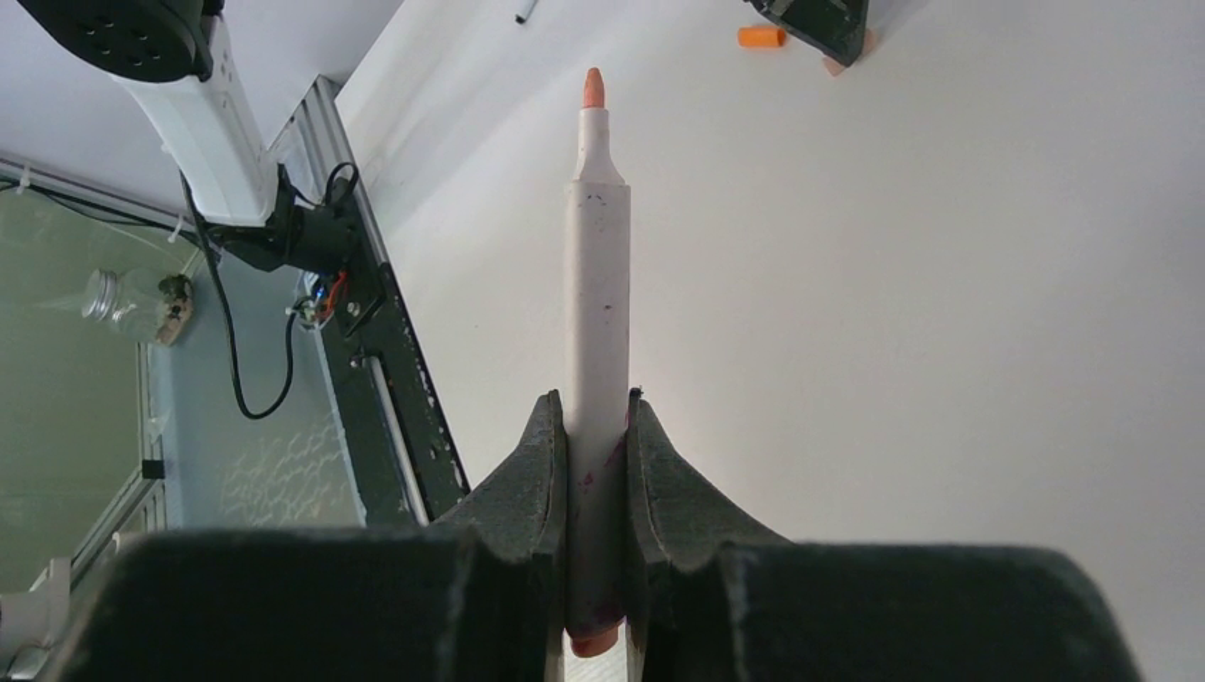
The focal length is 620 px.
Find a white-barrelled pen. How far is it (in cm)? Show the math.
Position in the image: (600, 192)
Endpoints: (568, 358), (627, 359)
Size in the image = √((627 - 568)² + (359 - 358)²) = 59 px
True size ≈ 1.1 cm
Depth = focal length × true size / size in the image = 620 × 1.1 / 59 = 11.6 cm
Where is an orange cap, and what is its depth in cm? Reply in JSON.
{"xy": [755, 36], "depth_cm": 40.2}
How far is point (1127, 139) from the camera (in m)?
0.276
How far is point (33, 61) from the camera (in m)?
0.673
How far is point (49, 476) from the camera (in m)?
1.556
